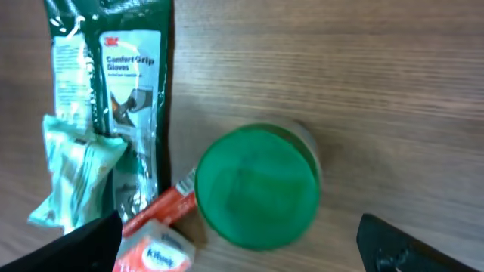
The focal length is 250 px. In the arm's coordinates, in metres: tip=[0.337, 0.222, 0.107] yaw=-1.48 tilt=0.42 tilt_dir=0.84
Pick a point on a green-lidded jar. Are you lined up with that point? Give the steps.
Green-lidded jar: at (258, 180)
Spot straight below the gripper: (257, 196)
Error right in the image ≈ 0.000 m
Error up in the image ≈ 0.009 m
Image right, in the arm's axes = (cos(yaw), sin(yaw)) = (cos(-1.48), sin(-1.48)) = (0.091, -0.996)
Image up, in the arm's axes = (-sin(yaw), cos(yaw)) = (0.996, 0.091)
Move = error right · image right + error up · image up = 0.000 · (0.091, -0.996) + 0.009 · (0.996, 0.091) = (0.009, 0.001) m
New position = tip + move = (0.337, 0.222) + (0.009, 0.001) = (0.346, 0.223) m
Length of the move = √(0.009² + 0.001²) = 0.009 m
Lined up (within 0.02 m)? 0.009 < 0.02, so yes
